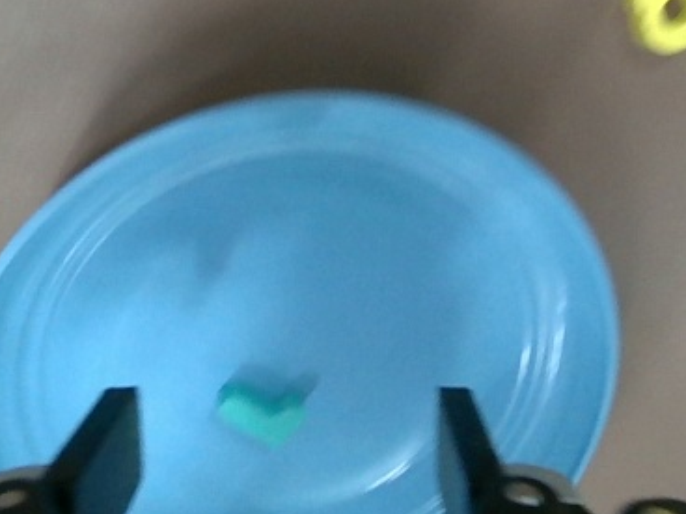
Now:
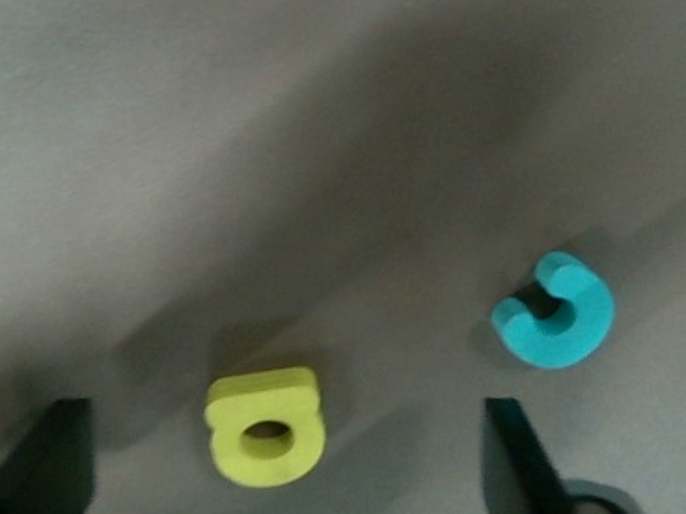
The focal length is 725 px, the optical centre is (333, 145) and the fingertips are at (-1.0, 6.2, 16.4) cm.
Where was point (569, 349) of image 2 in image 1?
out of view
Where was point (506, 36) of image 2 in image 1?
out of view
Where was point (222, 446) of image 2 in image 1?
[648, 25]
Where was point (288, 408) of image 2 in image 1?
out of view
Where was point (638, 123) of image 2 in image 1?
out of view
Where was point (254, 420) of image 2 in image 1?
out of view
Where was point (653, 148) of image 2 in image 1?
out of view
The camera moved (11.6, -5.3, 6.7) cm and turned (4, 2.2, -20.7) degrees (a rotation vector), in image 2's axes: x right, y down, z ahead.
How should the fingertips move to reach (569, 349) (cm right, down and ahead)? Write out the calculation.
In image 1: out of view, so can't triangulate
Estimated depth: about 15.9 cm
Right of the camera = (x - centre x) * depth / focal length = (569 - 333) * 15.9 / 725 = 5.2 cm
Down from the camera = (y - centre y) * depth / focal length = (349 - 145) * 15.9 / 725 = 4.5 cm
From the fingertips = (right, down, depth) - fingertips = (5.2, 4.5, 15.9) - (-1.0, 6.2, 16.4) = (6.2, -1.7, -0.5) cm
Between the fingers? no
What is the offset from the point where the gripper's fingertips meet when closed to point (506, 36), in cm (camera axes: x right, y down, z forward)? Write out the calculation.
In image 1: out of view, so can't triangulate
Estimated depth: about 14.5 cm
Right of the camera = (x - centre x) * depth / focal length = (506 - 333) * 14.5 / 725 = 3.5 cm
Down from the camera = (y - centre y) * depth / focal length = (36 - 145) * 14.5 / 725 = -2.2 cm
From the fingertips = (right, down, depth) - fingertips = (3.5, -2.2, 14.5) - (-1.0, 6.2, 16.4) = (4.5, -8.4, -1.9) cm
Between the fingers? no
